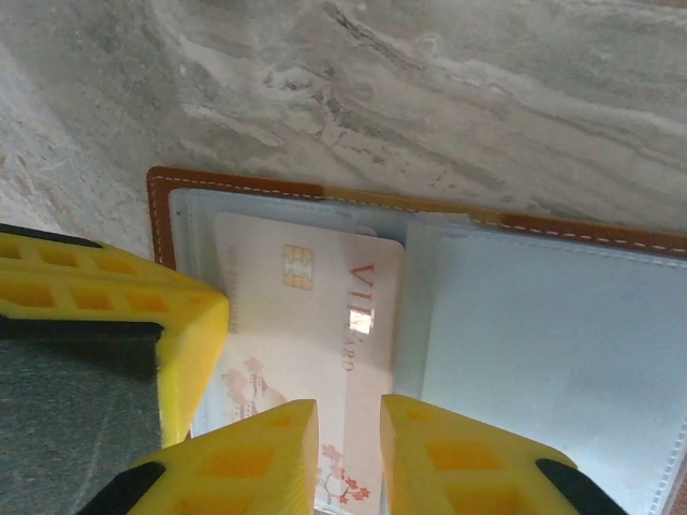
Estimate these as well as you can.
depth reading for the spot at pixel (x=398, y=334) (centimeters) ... 10.8
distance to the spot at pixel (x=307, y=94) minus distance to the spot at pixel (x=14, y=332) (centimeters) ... 3.5
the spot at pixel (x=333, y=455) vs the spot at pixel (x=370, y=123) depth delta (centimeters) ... 3.6
